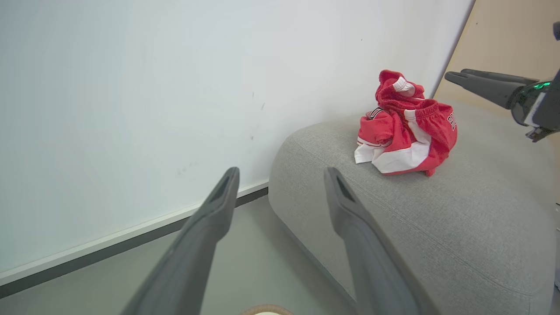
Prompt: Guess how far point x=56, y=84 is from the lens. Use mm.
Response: 322 mm

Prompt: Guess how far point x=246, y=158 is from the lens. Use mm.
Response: 655 mm

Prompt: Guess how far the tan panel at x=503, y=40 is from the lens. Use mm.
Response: 864 mm

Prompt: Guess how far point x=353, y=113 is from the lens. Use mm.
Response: 886 mm

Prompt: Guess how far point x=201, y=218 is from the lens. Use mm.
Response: 80 mm

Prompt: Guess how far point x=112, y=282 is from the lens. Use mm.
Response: 475 mm

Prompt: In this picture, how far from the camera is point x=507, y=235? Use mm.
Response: 306 mm

